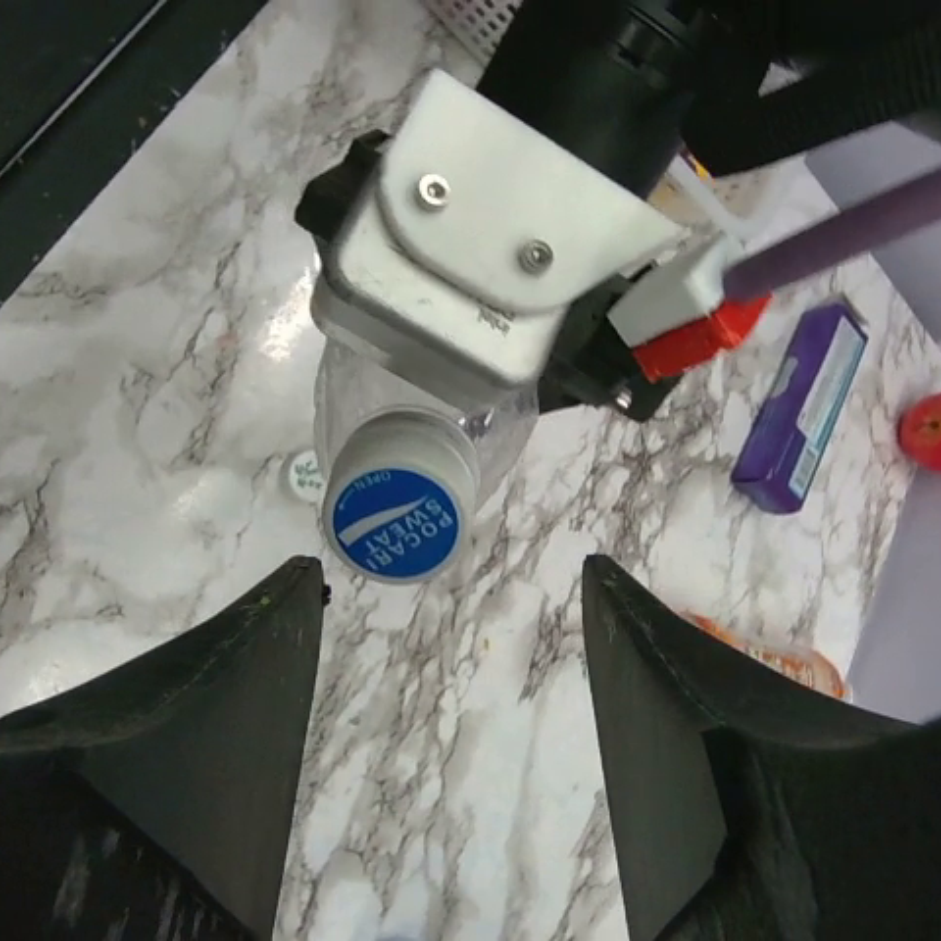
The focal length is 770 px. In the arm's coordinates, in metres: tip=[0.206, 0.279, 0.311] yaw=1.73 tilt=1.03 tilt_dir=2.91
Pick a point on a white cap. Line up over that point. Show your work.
White cap: pixel (400, 500)
Where the gripper would land: (440, 575)
Error right in the picture ≈ -0.009 m
Error up in the picture ≈ 0.015 m
Picture right, in the arm's axes = (cos(yaw), sin(yaw)) = (cos(1.73), sin(1.73)) = (-0.159, 0.987)
Picture up, in the arm's axes = (-sin(yaw), cos(yaw)) = (-0.987, -0.159)
Move = error right * picture right + error up * picture up = -0.009 * (-0.159, 0.987) + 0.015 * (-0.987, -0.159) = (-0.013, -0.011) m
Target = tip + move = (0.206, 0.279) + (-0.013, -0.011) = (0.193, 0.268) m
Distance to move = sqrt((-0.013)^2 + (-0.011)^2) = 0.017 m
Lined up to begin with (within 0.02 m)? 0.017 < 0.02, so yes
